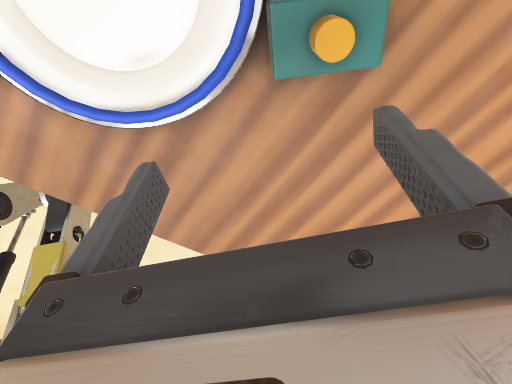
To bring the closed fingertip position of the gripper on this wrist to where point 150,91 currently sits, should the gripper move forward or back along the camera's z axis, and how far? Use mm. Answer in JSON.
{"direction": "forward", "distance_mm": 83}

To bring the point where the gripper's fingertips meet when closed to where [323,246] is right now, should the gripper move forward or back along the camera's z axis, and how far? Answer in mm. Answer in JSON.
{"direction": "back", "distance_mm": 88}

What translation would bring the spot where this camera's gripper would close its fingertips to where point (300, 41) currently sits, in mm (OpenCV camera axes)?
(28, -85, 54)

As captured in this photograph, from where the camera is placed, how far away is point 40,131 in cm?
26.6

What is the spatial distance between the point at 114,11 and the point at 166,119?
82 millimetres

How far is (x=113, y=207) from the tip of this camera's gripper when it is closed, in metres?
0.07

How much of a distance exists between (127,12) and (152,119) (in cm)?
7.6

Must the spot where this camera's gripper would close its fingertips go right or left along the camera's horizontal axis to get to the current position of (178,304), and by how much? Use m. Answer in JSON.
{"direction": "left", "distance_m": 0.019}

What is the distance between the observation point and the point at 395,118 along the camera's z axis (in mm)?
123

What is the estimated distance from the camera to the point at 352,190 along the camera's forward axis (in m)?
0.32

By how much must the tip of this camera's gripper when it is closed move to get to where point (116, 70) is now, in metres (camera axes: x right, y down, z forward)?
(-0.114, -0.076, 0.082)

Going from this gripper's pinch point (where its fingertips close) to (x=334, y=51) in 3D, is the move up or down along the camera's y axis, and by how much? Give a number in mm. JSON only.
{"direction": "up", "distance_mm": 72}

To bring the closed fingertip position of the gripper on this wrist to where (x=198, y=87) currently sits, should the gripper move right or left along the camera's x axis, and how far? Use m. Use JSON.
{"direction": "left", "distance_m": 0.048}

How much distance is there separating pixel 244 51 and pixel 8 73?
173 mm

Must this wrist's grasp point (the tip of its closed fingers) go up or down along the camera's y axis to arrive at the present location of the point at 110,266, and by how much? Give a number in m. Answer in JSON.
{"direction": "down", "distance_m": 0.047}

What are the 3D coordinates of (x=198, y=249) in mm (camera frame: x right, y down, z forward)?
(-72, 72, 366)

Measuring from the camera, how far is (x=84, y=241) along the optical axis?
110mm

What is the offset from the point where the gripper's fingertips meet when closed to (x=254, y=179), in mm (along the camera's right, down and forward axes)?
(-5, 7, 157)

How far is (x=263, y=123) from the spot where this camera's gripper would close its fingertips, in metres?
0.13

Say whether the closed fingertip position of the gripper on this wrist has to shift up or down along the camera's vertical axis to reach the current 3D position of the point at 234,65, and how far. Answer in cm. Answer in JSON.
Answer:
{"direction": "up", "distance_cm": 7.6}
